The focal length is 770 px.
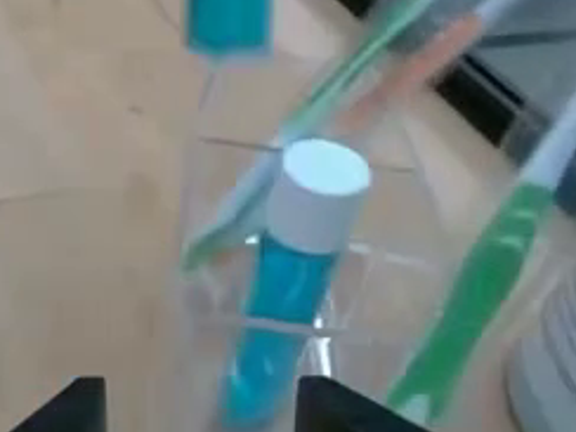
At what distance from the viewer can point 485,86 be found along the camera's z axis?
0.420 meters

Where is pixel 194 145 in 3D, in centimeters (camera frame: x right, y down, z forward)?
(-4.4, -3.2, 35.3)

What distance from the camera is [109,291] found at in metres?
0.273

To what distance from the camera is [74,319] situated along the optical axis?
10.19 inches

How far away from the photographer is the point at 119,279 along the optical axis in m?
0.278

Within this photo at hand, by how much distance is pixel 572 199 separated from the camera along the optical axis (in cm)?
37.7

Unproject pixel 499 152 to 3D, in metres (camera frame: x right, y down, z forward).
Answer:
(0.100, -0.030, 0.407)

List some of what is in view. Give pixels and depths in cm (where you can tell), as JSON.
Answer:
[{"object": "clear toothbrushing station", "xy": [277, 345]}, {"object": "small blue tube", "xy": [277, 284], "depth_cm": 21.8}]

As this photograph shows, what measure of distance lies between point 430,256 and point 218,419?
0.424 feet

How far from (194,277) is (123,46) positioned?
0.561 ft

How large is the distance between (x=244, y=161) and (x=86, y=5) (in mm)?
156

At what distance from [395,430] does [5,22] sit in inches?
14.63

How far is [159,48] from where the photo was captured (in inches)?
16.17

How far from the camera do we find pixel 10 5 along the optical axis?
0.411 meters

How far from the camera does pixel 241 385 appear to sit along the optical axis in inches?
9.43

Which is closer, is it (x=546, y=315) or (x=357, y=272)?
(x=546, y=315)

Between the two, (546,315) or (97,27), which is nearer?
(546,315)

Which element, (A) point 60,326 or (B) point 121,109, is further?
(B) point 121,109
